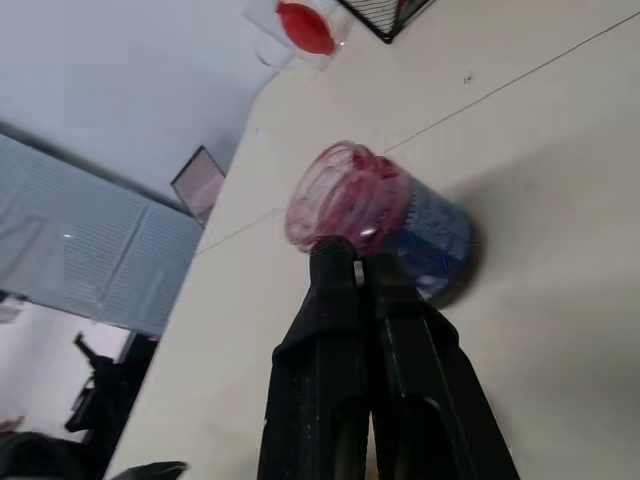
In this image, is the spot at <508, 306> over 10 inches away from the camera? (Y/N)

N

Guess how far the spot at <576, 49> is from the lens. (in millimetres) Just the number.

196

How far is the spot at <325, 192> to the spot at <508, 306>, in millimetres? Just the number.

92

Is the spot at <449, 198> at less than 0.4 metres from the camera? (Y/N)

Y

